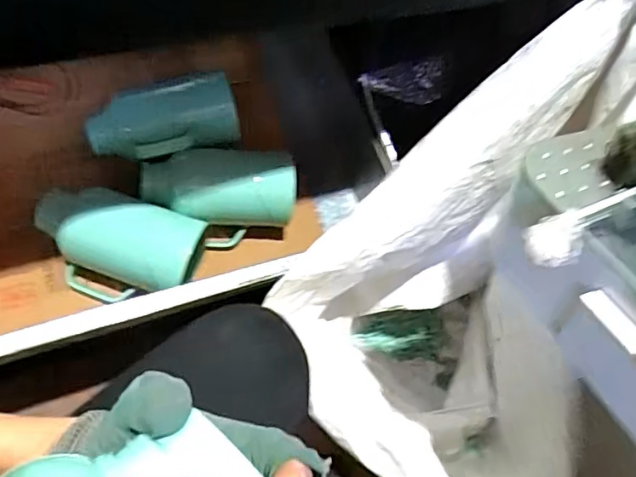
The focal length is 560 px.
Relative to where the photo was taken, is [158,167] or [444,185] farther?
[158,167]

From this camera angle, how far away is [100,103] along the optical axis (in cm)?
100.9

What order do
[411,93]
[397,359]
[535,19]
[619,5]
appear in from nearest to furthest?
[619,5]
[535,19]
[411,93]
[397,359]

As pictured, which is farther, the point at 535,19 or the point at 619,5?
the point at 535,19

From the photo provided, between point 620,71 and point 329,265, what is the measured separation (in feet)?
1.739

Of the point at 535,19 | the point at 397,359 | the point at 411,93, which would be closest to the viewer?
the point at 535,19

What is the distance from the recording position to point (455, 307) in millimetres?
1245

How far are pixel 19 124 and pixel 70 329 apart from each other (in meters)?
0.428

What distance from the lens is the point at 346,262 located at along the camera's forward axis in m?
0.782

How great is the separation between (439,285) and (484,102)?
37.4cm

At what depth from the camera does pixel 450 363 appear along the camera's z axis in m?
1.186

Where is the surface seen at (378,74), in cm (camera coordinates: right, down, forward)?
(10.7, -29.0, 99.2)

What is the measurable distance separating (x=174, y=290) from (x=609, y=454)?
2.155 ft

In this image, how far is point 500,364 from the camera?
2.862 feet

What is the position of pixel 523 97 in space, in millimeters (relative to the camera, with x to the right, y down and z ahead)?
(291, -200, 795)

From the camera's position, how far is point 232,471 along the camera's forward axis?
22.2 cm

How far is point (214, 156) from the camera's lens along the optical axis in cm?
94.7

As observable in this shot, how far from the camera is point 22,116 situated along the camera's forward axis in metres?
0.967

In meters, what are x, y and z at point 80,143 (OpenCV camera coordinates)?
(-0.413, -0.165, 0.973)

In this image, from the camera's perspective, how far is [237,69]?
1.072m

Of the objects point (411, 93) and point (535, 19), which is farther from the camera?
point (411, 93)

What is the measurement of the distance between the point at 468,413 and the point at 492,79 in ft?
1.715

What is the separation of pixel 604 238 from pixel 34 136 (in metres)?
0.893
